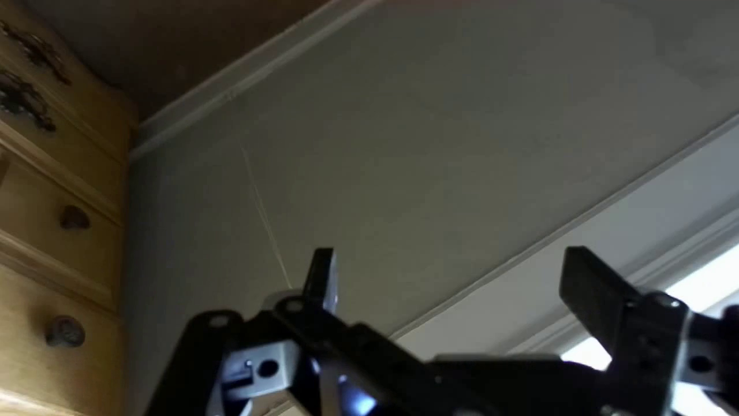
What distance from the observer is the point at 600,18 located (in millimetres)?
527

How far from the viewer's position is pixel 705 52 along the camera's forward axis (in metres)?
0.44

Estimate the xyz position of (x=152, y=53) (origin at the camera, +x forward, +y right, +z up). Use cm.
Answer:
(85.3, -44.0, 31.5)

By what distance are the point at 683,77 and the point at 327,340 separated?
1.656 feet

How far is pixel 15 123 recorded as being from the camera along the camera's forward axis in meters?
0.51

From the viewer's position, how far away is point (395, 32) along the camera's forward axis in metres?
0.68

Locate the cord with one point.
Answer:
[265, 220]

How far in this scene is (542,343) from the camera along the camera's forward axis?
13.76 inches

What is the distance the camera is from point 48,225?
461 mm

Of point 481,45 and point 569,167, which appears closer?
point 569,167

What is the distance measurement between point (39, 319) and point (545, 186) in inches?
19.15

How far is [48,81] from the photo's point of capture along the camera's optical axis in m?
0.63

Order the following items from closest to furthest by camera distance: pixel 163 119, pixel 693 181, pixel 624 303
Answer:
pixel 624 303
pixel 693 181
pixel 163 119

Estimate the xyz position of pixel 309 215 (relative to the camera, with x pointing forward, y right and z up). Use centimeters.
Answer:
(52.6, -7.8, -0.7)

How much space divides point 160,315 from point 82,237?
0.13m

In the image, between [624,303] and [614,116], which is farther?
[614,116]

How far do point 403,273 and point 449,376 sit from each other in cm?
34.6

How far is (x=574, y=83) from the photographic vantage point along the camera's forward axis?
484 millimetres
